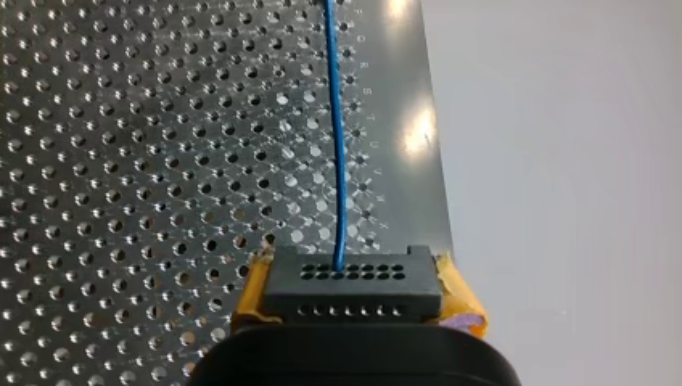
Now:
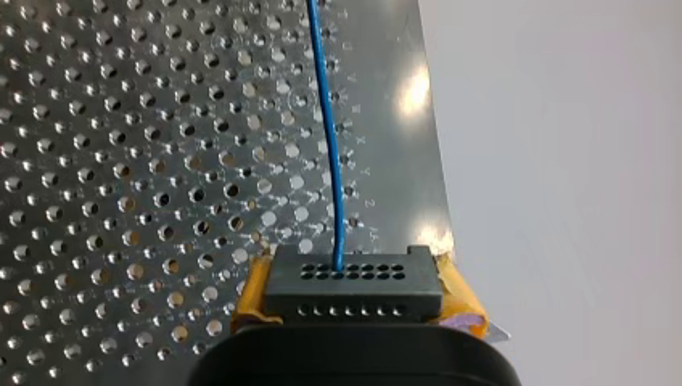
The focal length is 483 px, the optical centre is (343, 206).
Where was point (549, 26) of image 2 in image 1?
[547, 129]
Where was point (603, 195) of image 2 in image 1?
[594, 277]
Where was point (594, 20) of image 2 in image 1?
[586, 124]
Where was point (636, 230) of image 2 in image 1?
[623, 309]
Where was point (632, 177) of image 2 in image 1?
[620, 261]
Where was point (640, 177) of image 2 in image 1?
[627, 261]
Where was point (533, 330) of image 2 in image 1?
out of view
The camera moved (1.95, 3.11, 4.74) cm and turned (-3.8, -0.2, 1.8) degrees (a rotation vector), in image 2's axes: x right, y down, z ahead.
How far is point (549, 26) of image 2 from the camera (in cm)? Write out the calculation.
Same point in image 1: (547, 129)
Lens distortion: small
Without the rotation = (547, 129) rotated by (3.8, 0.2, -1.8) degrees = (549, 89)
Parallax in y = 89 - 26 = 63 px
Pixels from centre = 89 - 206 = -117 px
Depth = (focal length * move down - pixels from centre * move ahead) / parallax = (483 * 3.11 - (-117) * 4.74) / 63 = (1502.13 - (-554.58)) / 63 = 2056.71 / 63 = 32.6 cm
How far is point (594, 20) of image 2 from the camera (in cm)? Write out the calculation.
Same point in image 1: (586, 124)
Lens distortion: small
Without the rotation = (586, 124) rotated by (3.8, 0.2, -1.8) degrees = (588, 83)
Parallax in y = 83 - 20 = 63 px
Pixels from centre = 83 - 206 = -123 px
Depth = (focal length * move down - pixels from centre * move ahead) / parallax = (483 * 3.11 - (-123) * 4.74) / 63 = (1502.13 - (-583.02)) / 63 = 2085.15 / 63 = 33.1 cm
